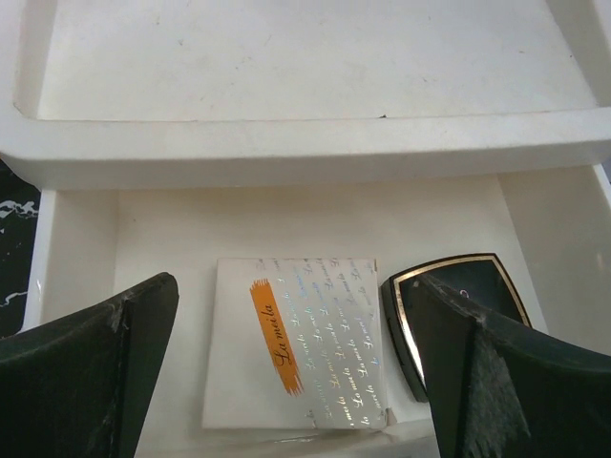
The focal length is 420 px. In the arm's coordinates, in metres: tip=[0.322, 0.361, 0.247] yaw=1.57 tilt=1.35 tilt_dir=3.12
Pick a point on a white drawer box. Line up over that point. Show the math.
White drawer box: at (540, 217)
Where the gripper would land: (286, 320)
Offset right in the image ≈ 0.134 m
Offset up in the image ≈ 0.055 m
Image right, in the arm's axes = (cos(yaw), sin(yaw)) = (cos(1.57), sin(1.57)) = (0.001, 1.000)
Image up, in the arm's axes = (-sin(yaw), cos(yaw)) = (-1.000, 0.001)
Move = offset right × image right + offset up × image up = 0.134 × (0.001, 1.000) + 0.055 × (-1.000, 0.001) = (-0.055, 0.134) m
Goal = tip + move = (0.322, 0.361) + (-0.055, 0.134) = (0.267, 0.495) m
Length of the move = √((-0.055)² + 0.134²) = 0.145 m
Lined up already (within 0.02 m)? 0.145 ≥ 0.02, so no
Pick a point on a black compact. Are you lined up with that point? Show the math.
Black compact: at (471, 274)
Where the gripper would land: (286, 320)
Offset right in the image ≈ 0.093 m
Offset up in the image ≈ 0.025 m
Image right, in the arm's axes = (cos(yaw), sin(yaw)) = (cos(1.57), sin(1.57)) = (0.001, 1.000)
Image up, in the arm's axes = (-sin(yaw), cos(yaw)) = (-1.000, 0.001)
Move = offset right × image right + offset up × image up = 0.093 × (0.001, 1.000) + 0.025 × (-1.000, 0.001) = (-0.025, 0.093) m
Goal = tip + move = (0.322, 0.361) + (-0.025, 0.093) = (0.297, 0.454) m
Length of the move = √((-0.025)² + 0.093²) = 0.096 m
Lined up (within 0.02 m)? 0.096 ≥ 0.02, so no
